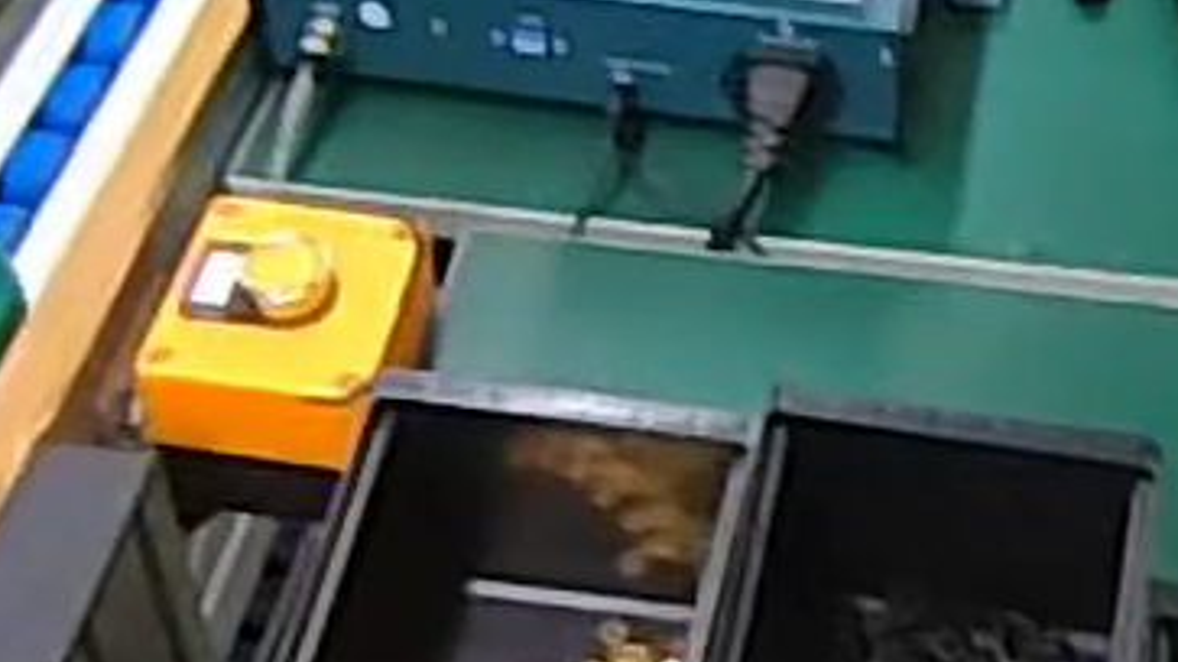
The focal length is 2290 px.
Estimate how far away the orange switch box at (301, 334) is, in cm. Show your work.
Opposite edges: (138, 345), (428, 345)
True span ≈ 8.8 cm
Span in pixels = 428 − 138 = 290 px
Depth = focal length × true span / span in pixels = 2290 × 8.8 / 290 = 69.5 cm
